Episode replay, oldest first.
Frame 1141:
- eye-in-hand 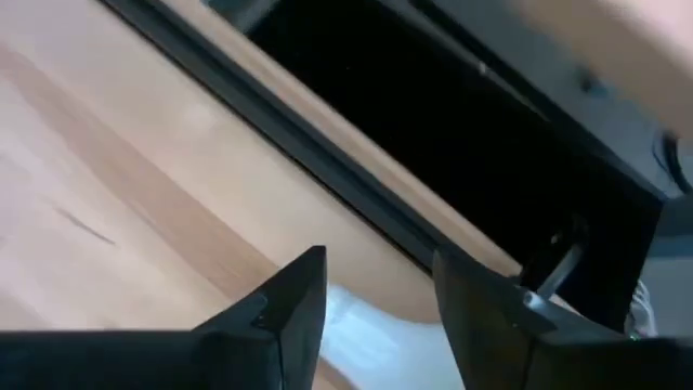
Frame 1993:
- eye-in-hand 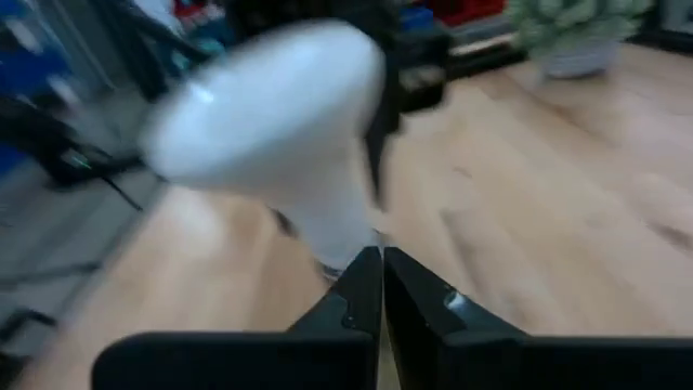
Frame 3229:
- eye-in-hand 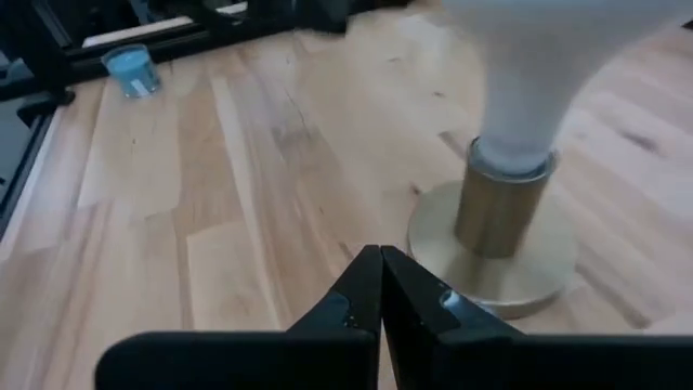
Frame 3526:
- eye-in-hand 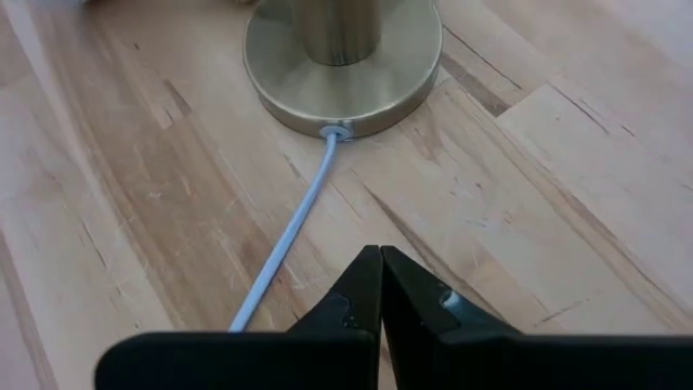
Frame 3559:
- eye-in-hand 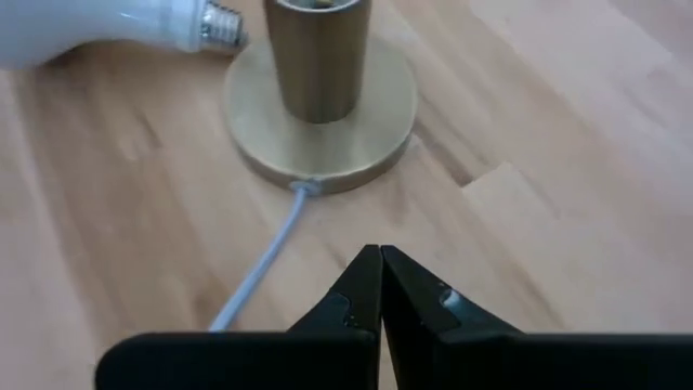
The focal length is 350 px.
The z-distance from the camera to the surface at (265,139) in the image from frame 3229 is thirty-three centimetres.
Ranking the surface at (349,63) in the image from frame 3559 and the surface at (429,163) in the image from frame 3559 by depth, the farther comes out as the surface at (429,163) in the image from frame 3559.
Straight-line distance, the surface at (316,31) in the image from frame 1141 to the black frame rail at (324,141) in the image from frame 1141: seven centimetres.
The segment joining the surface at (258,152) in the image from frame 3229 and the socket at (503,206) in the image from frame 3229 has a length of twenty-two centimetres.
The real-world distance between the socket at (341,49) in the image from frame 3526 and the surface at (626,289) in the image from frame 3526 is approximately fifteen centimetres.
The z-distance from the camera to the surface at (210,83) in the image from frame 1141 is eighteen centimetres.
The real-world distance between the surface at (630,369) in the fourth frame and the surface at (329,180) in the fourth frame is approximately thirteen centimetres.
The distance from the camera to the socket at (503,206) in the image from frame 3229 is seventeen centimetres.
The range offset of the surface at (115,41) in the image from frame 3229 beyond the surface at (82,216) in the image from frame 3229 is twenty-two centimetres.
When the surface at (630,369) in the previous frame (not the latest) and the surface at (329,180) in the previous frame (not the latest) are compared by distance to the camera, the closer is the surface at (630,369) in the previous frame (not the latest).
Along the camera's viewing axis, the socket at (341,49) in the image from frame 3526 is fifteen centimetres out.
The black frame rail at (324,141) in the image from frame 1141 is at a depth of eighteen centimetres.
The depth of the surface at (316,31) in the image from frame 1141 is twenty-one centimetres.
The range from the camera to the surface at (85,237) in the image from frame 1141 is sixteen centimetres.
